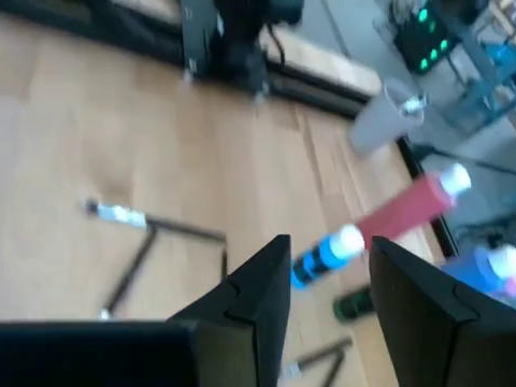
To line up with the white cap near (455, 178), the gripper must shift right.
The approach-axis offset between the TCP and the white cap near (455, 178) is 271 mm.
